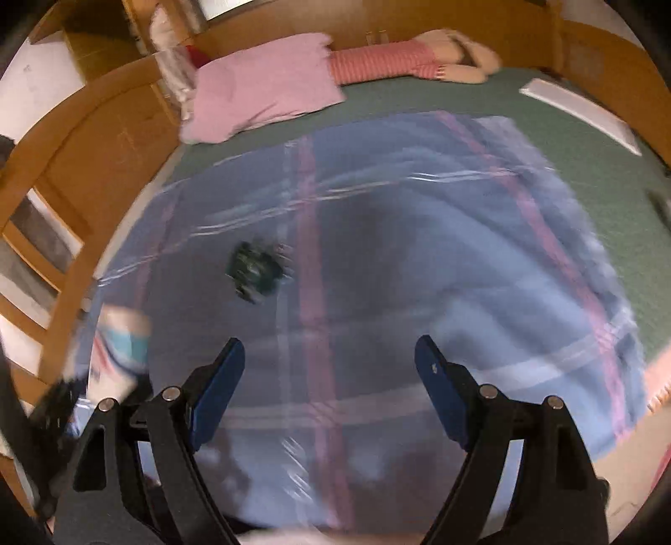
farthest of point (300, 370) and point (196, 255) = point (196, 255)
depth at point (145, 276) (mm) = 448
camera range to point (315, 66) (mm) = 656
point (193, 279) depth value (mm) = 390
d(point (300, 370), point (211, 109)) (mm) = 850
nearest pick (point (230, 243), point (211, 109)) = point (230, 243)
